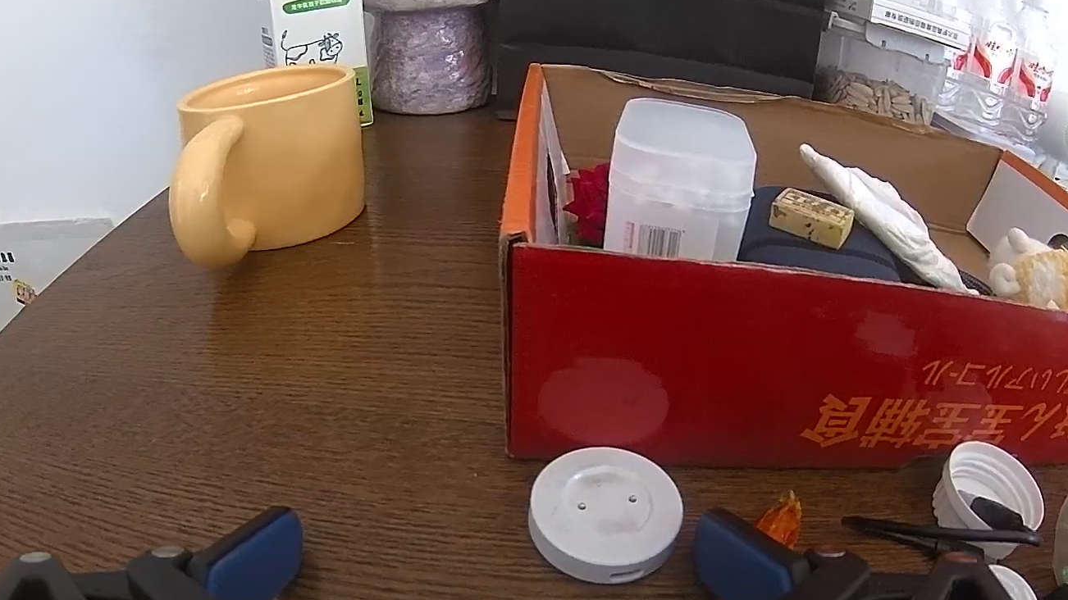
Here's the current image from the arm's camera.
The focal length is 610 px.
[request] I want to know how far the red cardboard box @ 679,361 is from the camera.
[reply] 0.148 m
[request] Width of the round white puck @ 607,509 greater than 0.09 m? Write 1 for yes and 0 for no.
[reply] 0
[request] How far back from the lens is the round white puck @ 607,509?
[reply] 0.153 m
